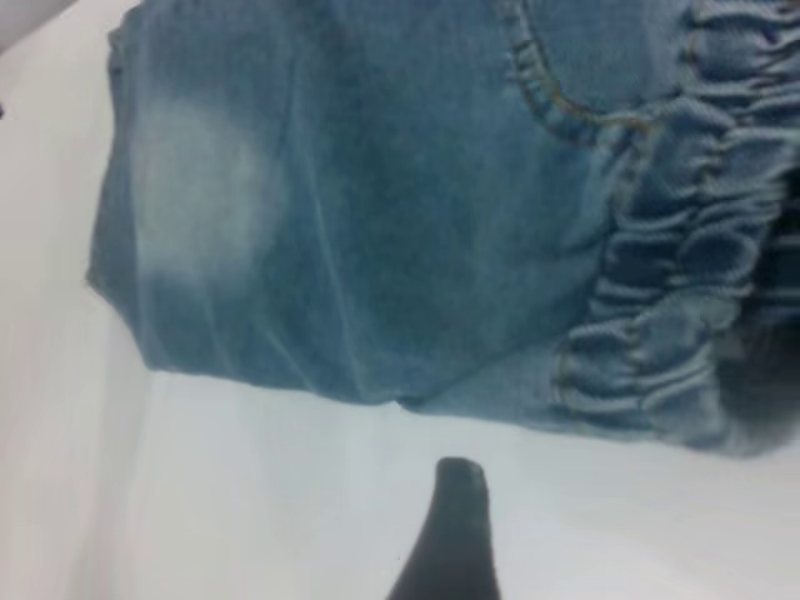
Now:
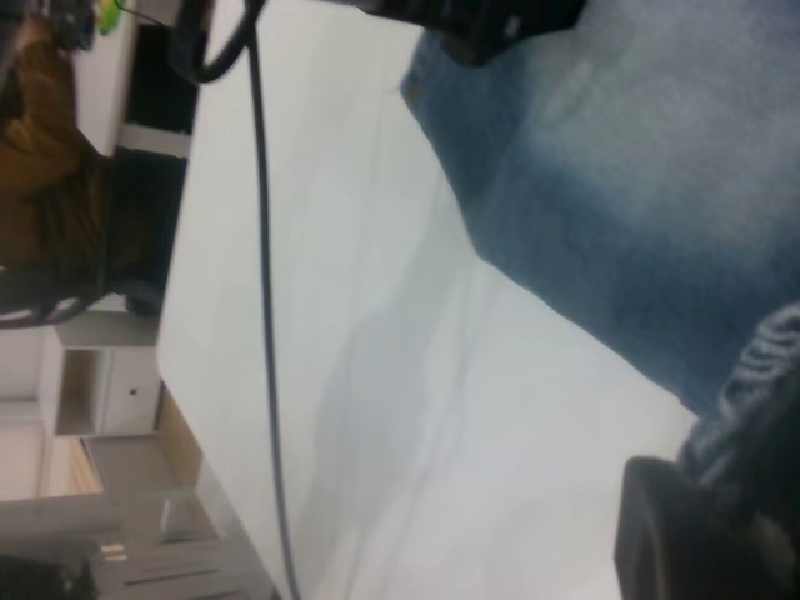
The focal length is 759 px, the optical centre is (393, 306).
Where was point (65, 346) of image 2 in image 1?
out of view
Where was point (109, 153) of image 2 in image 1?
out of view
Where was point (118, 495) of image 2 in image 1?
out of view
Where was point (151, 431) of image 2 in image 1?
out of view
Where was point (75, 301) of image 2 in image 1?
out of view
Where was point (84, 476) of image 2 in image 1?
out of view
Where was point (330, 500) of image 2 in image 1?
out of view
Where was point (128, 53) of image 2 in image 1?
out of view
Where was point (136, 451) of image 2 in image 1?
out of view
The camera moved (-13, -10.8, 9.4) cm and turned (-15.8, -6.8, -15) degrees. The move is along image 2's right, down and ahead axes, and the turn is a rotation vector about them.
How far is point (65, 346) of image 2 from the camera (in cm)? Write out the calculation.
In image 1: out of view, so can't triangulate
Depth ≈ 347.6 cm
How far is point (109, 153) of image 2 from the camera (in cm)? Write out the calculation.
In image 1: out of view, so can't triangulate
Depth ≈ 155.5 cm
